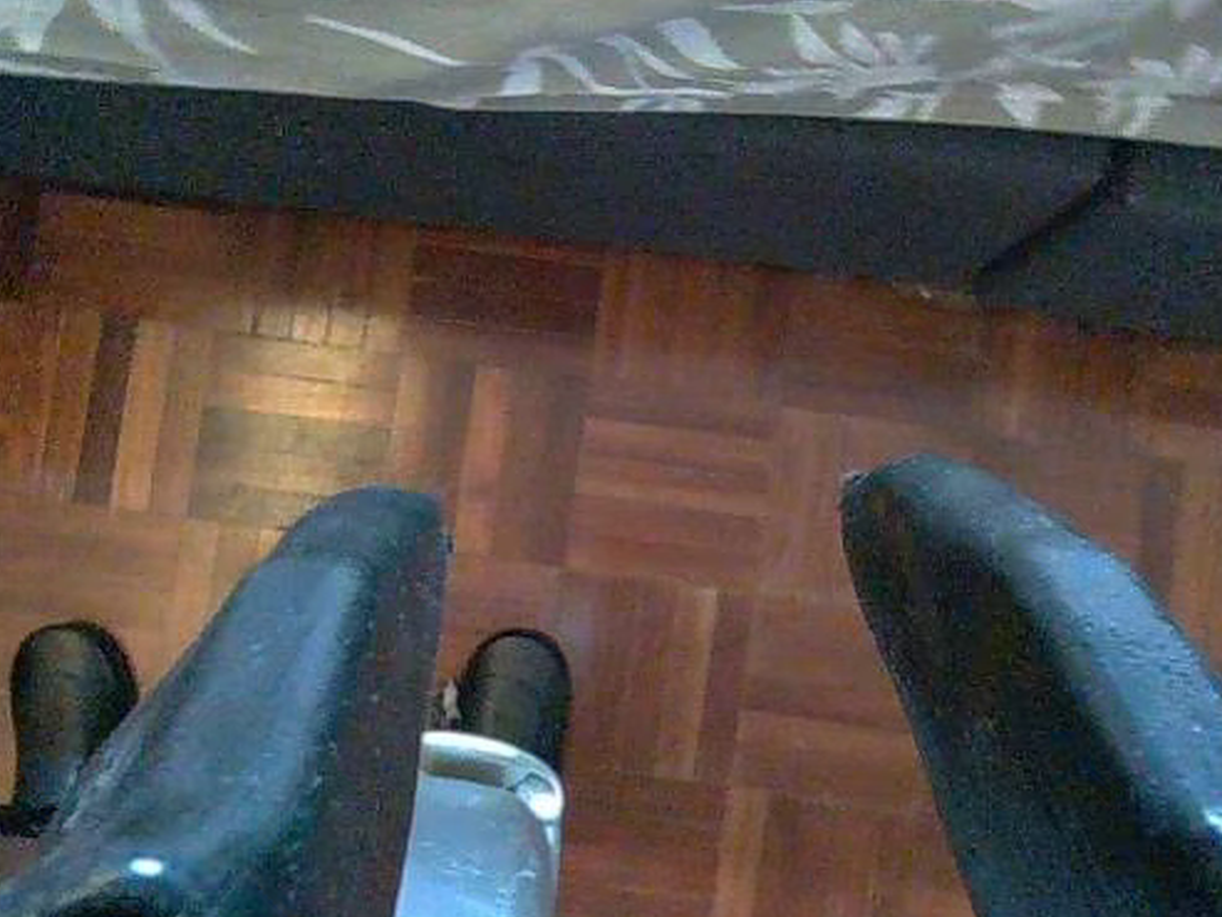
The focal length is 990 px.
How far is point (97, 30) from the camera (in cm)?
37.3
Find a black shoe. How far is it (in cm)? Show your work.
Position in the image: (514, 690)
Edge pixels: (467, 666), (569, 710)
Size in the image = sqrt((569 - 467)**2 + (710 - 666)**2) = 111 px
True size ~ 7.3 cm
Distance from the camera = focal length * true size / size in the image = 990 * 7.3 / 111 = 65.1 cm
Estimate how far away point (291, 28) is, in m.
0.355
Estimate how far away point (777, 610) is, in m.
0.672
